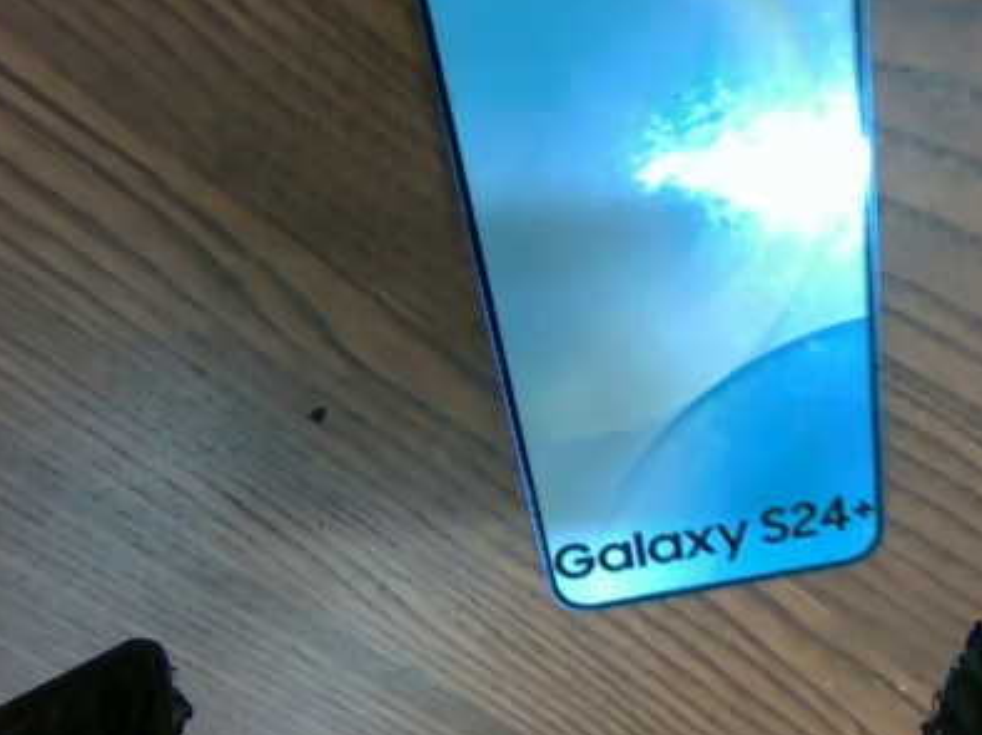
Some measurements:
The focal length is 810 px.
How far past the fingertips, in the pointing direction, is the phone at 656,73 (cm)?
About 8.2 centimetres.
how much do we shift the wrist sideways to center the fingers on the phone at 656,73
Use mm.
15 millimetres to the right.
